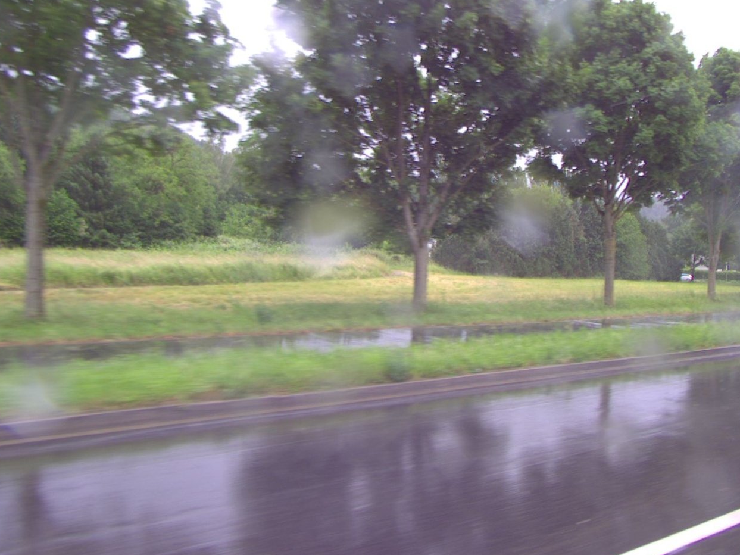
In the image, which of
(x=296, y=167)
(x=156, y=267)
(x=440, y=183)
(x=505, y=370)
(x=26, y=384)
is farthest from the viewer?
(x=156, y=267)

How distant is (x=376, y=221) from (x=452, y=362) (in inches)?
332

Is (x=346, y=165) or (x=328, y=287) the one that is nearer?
(x=346, y=165)

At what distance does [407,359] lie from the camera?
788cm

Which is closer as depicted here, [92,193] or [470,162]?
[470,162]

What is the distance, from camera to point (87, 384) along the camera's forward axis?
605 cm

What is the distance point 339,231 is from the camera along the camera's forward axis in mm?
70162

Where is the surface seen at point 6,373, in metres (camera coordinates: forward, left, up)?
(6.34, 3.77, -0.97)

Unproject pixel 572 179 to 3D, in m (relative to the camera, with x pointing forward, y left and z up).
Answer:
(21.47, -7.57, 3.50)

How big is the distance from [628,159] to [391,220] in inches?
532

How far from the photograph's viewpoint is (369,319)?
13.2 m

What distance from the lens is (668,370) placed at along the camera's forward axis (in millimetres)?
11628

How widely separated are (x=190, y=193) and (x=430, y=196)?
62.1 m

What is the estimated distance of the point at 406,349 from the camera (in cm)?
859

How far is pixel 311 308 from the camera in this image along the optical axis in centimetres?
1494

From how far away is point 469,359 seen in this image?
8.54 metres

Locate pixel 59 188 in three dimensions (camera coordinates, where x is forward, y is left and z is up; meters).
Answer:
(55.83, 28.41, 7.86)

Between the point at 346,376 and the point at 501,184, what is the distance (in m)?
13.5

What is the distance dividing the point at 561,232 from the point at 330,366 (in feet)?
232

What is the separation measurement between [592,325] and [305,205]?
800 cm

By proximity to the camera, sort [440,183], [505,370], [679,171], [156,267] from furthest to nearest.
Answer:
[156,267] → [679,171] → [440,183] → [505,370]

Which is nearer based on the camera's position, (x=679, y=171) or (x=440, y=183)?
(x=440, y=183)

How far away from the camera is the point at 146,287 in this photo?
20352 mm
